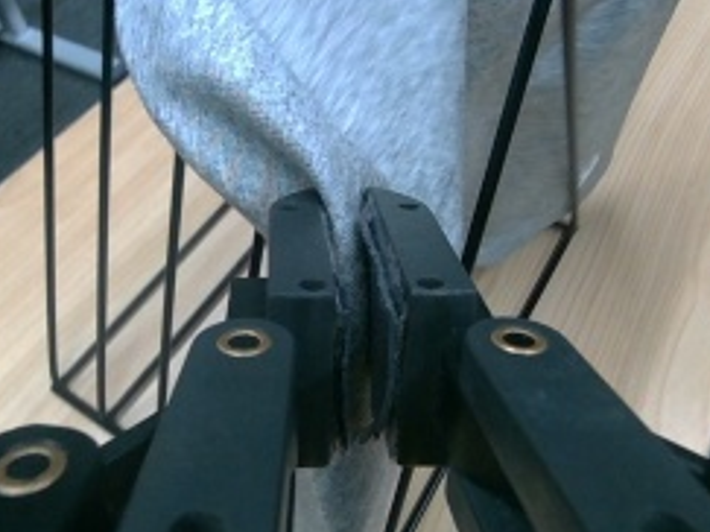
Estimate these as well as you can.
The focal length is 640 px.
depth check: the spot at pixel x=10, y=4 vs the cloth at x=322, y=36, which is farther the spot at pixel x=10, y=4
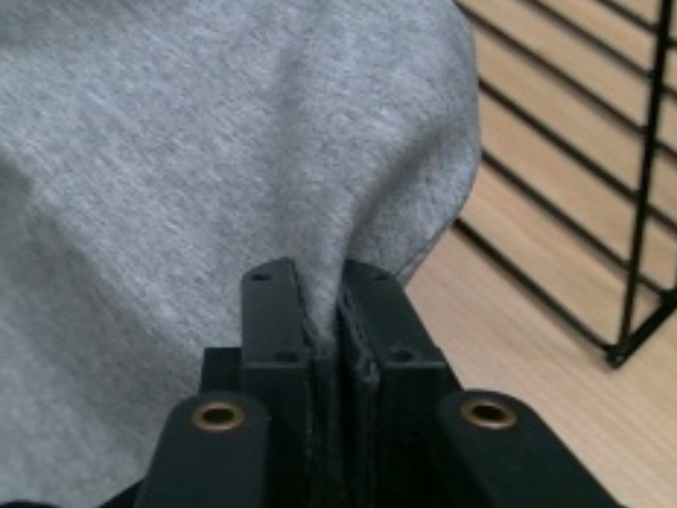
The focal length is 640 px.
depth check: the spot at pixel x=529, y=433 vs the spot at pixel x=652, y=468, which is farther the spot at pixel x=652, y=468
